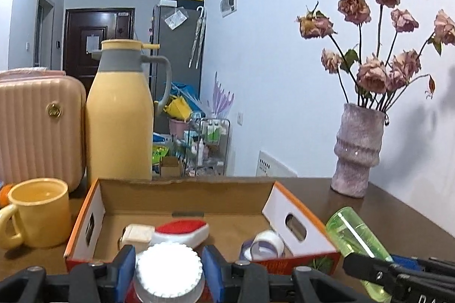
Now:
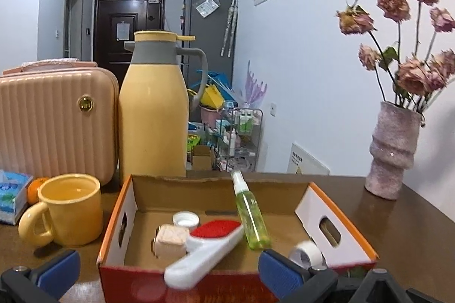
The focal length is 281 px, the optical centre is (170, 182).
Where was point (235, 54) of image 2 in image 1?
[202, 66]
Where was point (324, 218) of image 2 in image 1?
[289, 215]
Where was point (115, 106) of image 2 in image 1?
[83, 113]
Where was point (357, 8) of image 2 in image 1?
[317, 13]
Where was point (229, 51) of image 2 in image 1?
[197, 63]
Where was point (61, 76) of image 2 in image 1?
[31, 83]
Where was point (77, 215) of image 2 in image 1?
[46, 217]
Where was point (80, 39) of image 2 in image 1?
[50, 52]
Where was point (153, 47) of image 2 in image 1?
[119, 55]
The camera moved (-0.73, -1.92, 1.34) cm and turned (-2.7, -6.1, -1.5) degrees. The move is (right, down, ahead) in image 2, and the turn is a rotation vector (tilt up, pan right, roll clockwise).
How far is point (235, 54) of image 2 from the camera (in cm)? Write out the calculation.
Match in image 1: (202, 66)
Lens distortion: too large to triangulate
Estimated depth ≈ 273.6 cm
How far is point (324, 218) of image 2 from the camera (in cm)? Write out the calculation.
Match in image 1: (289, 215)
Lens distortion: too large to triangulate
Estimated depth ≈ 40.2 cm
